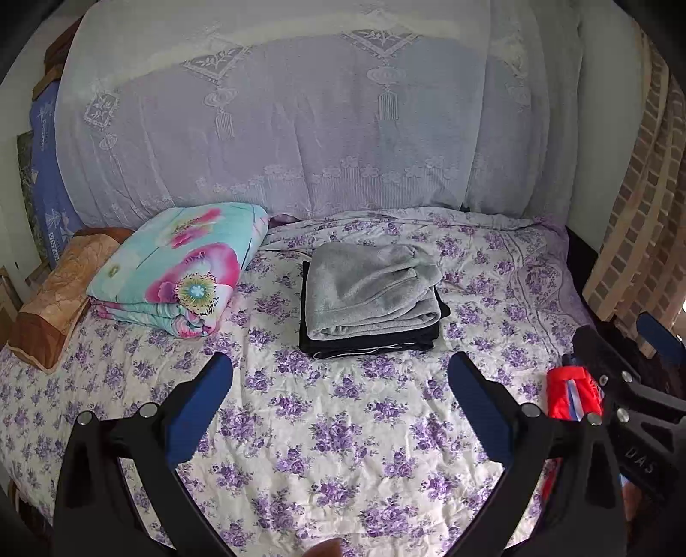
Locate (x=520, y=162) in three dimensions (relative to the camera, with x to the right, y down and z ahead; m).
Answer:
(0.538, -0.358, 0.589)

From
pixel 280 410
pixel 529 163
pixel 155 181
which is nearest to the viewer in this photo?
pixel 280 410

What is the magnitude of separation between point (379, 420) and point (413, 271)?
0.267m

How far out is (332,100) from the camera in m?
0.567

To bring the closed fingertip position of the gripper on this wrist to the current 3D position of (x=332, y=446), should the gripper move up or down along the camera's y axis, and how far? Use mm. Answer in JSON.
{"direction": "down", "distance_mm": 219}

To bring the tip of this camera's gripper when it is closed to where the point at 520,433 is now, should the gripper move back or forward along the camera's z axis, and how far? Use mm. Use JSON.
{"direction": "back", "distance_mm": 74}

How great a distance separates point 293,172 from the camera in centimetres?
69.7

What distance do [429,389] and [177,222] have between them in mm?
771

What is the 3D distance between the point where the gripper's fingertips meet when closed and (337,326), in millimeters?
340

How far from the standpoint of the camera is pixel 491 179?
627mm

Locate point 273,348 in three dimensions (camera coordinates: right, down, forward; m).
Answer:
(-0.130, 0.130, 0.499)

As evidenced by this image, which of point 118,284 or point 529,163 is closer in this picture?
point 118,284

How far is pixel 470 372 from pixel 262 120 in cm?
73.9

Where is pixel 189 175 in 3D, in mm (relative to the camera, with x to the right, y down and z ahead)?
(-460, -330, 672)

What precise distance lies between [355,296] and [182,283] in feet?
1.138

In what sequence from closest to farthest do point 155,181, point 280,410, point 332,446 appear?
1. point 332,446
2. point 280,410
3. point 155,181

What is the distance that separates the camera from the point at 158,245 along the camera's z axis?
0.575m

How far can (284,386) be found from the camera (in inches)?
17.19

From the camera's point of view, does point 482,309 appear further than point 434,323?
Yes

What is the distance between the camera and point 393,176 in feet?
2.150

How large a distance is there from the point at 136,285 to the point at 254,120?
51.8 centimetres

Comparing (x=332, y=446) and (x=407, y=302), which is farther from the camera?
(x=407, y=302)

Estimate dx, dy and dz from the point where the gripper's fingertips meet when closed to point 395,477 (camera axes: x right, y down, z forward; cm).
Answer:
(8.3, 25.4, 17.7)

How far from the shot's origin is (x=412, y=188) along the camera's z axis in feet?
2.189

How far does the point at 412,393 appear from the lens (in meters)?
0.429

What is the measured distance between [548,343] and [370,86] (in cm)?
79.1

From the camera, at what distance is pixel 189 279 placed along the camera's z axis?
1.576ft
